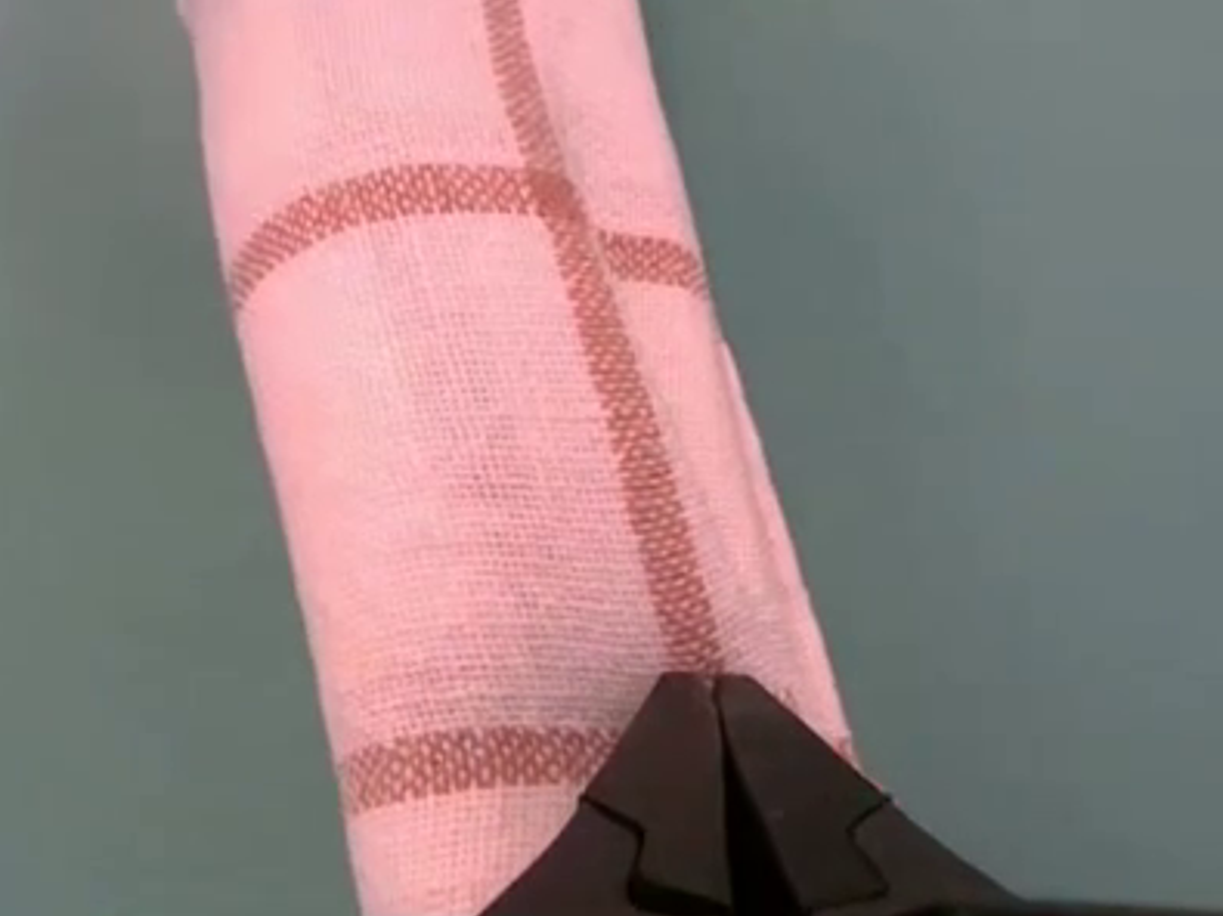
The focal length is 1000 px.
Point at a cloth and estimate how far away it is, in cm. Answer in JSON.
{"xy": [540, 546], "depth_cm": 11.4}
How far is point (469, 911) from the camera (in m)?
0.105
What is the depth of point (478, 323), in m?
0.119
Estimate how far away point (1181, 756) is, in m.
0.113
